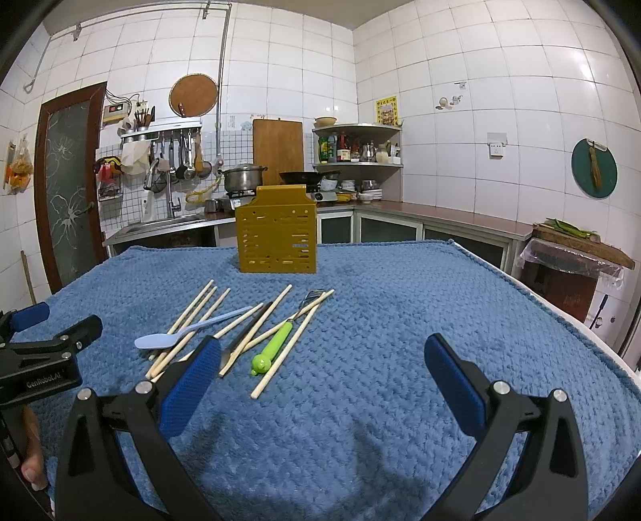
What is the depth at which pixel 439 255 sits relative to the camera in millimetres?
564

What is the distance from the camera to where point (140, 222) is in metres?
1.350

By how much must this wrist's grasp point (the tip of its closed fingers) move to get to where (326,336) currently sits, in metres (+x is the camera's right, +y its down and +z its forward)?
(0.005, 0.048, 0.150)

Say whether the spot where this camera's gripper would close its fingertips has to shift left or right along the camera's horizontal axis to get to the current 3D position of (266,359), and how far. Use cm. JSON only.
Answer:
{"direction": "left", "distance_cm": 5.4}

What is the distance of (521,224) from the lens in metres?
1.061

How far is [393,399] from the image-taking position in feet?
0.600

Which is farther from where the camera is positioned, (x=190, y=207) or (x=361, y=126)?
(x=361, y=126)

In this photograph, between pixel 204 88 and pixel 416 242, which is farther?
pixel 204 88

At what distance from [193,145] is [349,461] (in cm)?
181.9

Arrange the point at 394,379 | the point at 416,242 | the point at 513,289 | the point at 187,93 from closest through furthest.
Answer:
the point at 394,379 → the point at 513,289 → the point at 416,242 → the point at 187,93

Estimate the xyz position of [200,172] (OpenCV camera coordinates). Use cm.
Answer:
(-82.2, -61.8, 146.2)

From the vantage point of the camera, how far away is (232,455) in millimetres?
130

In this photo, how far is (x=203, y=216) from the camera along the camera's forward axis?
1341 millimetres

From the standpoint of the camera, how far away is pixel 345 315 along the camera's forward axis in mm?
321

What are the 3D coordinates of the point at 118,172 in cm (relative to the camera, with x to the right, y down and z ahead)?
(-132.1, -59.5, 111.9)

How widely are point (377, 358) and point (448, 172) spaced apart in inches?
68.27

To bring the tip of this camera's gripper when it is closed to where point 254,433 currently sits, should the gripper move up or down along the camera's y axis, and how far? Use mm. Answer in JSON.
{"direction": "down", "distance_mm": 94}

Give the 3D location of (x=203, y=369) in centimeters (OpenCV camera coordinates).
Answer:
(-4.9, 4.4, 8.8)

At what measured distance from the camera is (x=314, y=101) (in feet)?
6.054

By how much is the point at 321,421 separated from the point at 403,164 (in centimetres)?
204.7

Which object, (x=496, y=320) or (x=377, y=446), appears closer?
(x=377, y=446)

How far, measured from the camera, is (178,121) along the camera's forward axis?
1.288 m

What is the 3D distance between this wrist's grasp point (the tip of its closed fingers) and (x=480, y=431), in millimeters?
93

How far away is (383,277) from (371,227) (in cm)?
115.4

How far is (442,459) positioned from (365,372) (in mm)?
116

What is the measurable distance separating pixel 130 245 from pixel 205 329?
1098 mm

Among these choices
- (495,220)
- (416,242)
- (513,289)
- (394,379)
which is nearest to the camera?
(394,379)
